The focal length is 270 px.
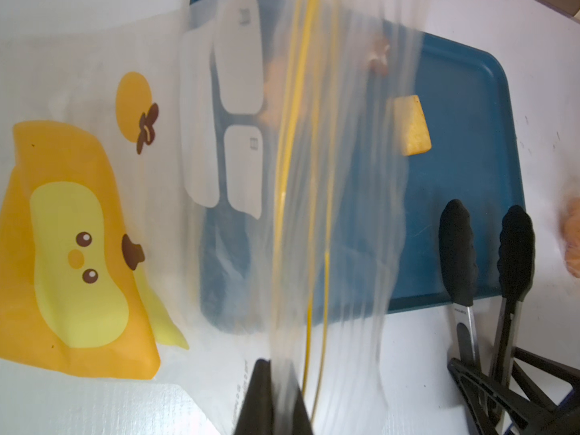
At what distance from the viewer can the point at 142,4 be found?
200mm

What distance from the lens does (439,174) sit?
0.29 metres

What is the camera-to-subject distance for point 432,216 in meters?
0.28

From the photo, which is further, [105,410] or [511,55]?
[511,55]

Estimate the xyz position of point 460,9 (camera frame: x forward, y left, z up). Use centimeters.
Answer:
(35.3, -21.3, 24.5)

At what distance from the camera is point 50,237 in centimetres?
14.5

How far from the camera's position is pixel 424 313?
0.892ft

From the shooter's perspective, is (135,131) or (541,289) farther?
(541,289)

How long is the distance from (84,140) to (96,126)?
0.69 inches

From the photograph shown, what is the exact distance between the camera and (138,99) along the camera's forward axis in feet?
0.61

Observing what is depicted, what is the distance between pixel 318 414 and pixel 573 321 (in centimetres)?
37.9

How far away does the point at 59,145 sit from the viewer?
152mm

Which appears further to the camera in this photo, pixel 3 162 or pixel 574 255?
pixel 574 255

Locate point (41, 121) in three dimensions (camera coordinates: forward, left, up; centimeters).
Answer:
(16.3, 16.0, 5.8)

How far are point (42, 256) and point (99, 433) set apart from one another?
111mm

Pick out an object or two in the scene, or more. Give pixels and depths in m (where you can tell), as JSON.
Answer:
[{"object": "clear resealable bag", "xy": [71, 252]}, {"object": "yellow square", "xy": [412, 126], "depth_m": 0.277}]

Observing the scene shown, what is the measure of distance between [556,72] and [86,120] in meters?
0.60

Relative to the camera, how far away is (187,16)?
207 mm
